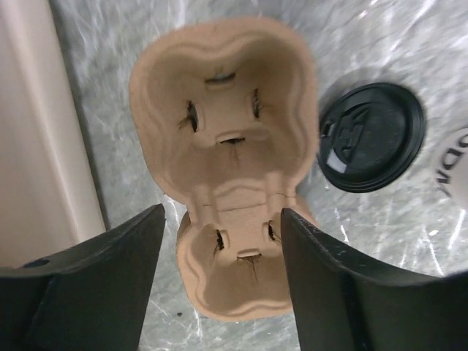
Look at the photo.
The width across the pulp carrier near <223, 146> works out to 4 in.
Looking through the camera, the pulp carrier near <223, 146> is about 8 in away.
